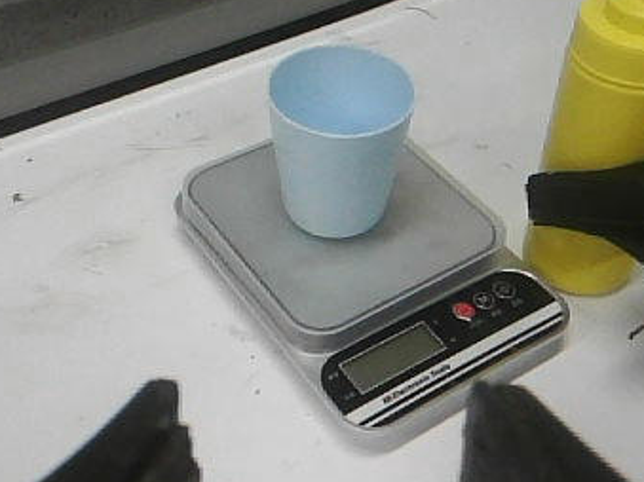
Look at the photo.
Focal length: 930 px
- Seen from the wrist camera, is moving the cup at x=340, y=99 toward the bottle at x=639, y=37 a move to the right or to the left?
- Right
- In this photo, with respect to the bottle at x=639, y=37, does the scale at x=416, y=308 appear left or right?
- Left
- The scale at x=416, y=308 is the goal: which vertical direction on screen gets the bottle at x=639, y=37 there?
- Down
